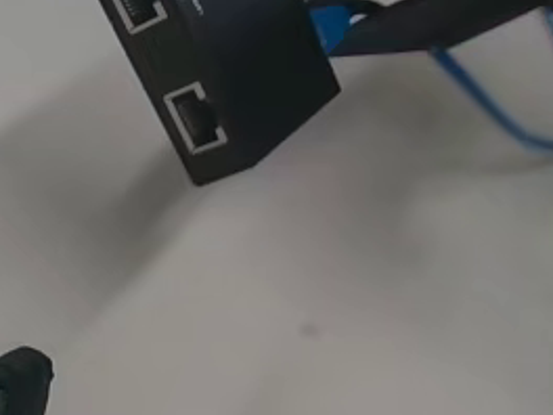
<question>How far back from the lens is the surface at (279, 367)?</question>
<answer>About 25.1cm from the camera.</answer>
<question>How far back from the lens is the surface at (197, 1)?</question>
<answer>About 20.5cm from the camera.</answer>
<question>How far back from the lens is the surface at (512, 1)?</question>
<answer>About 25.4cm from the camera.</answer>
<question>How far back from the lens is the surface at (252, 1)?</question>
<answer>About 21.7cm from the camera.</answer>
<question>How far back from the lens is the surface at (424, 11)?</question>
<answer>About 25.7cm from the camera.</answer>
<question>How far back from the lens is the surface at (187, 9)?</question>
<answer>About 20.3cm from the camera.</answer>
